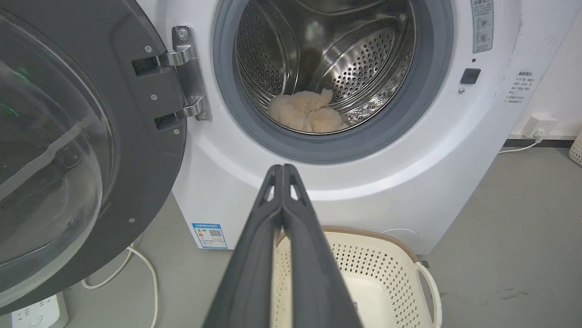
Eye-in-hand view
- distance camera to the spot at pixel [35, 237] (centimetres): 26.4
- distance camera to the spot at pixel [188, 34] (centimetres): 29.7
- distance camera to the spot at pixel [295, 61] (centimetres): 67.3
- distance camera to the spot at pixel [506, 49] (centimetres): 28.5
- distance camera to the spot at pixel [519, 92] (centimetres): 31.0
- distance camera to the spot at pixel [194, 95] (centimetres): 34.7
